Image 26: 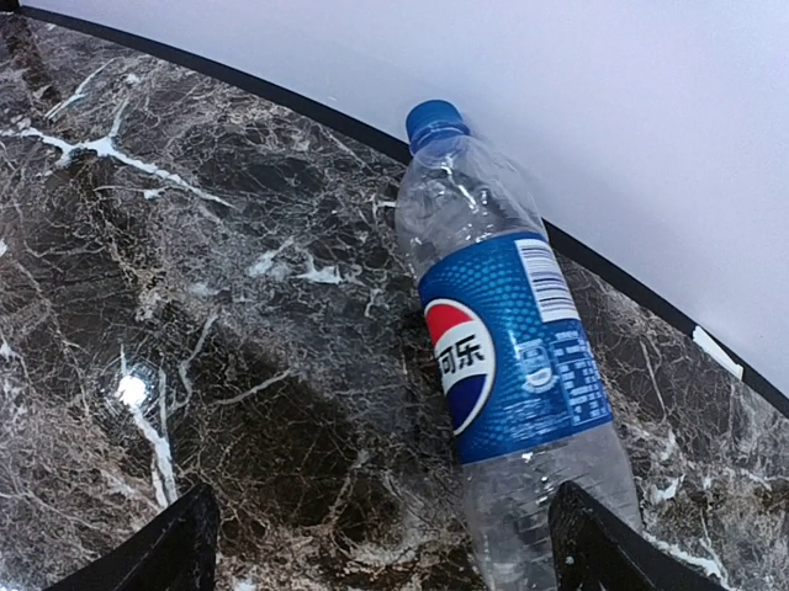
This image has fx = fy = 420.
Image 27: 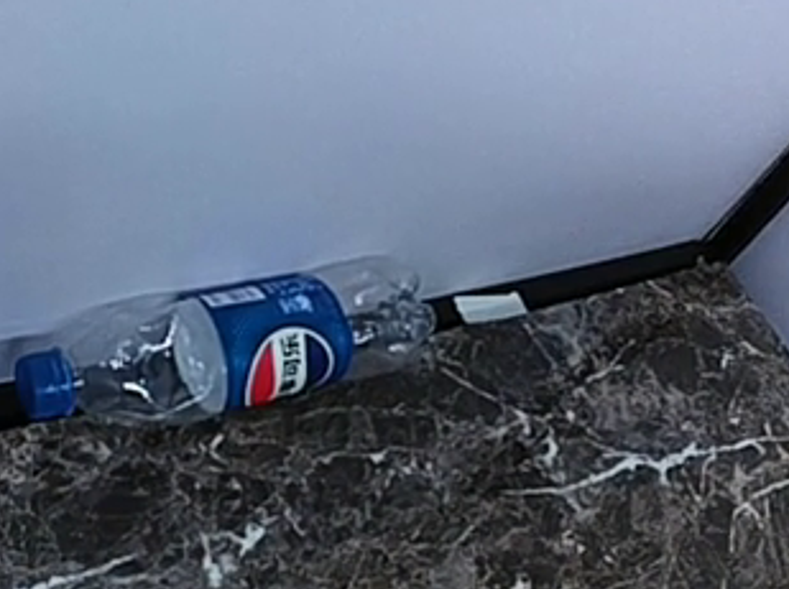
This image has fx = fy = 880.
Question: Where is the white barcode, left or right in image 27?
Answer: left

